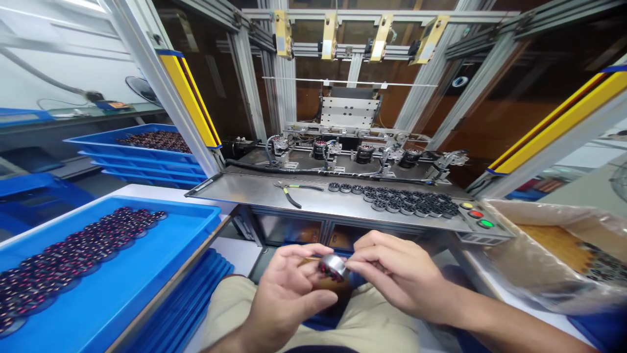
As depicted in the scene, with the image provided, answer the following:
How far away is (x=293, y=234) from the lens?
1.118 meters

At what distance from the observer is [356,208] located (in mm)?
414

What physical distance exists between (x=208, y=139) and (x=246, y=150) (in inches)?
10.03

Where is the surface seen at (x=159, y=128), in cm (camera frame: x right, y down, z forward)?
(-90.9, -37.7, 88.5)

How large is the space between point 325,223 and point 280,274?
0.546m

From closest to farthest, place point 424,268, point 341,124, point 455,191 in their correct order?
1. point 424,268
2. point 455,191
3. point 341,124

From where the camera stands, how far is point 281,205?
1.360 ft

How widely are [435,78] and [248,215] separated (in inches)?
55.93

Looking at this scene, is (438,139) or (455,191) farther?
(438,139)

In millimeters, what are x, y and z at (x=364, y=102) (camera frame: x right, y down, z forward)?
(214, -433, 670)

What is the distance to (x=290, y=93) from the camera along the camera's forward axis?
42.69 inches

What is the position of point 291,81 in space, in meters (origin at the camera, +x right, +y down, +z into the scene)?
(-0.168, -0.862, 1.041)

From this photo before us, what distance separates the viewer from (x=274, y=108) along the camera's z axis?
3.770 ft

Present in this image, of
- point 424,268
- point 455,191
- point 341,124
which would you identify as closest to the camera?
point 424,268

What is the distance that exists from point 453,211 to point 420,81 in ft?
3.514

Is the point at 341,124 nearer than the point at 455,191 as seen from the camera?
No

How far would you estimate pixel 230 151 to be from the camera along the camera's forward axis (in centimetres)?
69.2

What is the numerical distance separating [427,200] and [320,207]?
1.025ft

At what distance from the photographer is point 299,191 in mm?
476

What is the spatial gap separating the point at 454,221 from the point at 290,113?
1.263 m

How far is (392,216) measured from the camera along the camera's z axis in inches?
15.93

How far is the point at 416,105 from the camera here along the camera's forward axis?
3.378ft
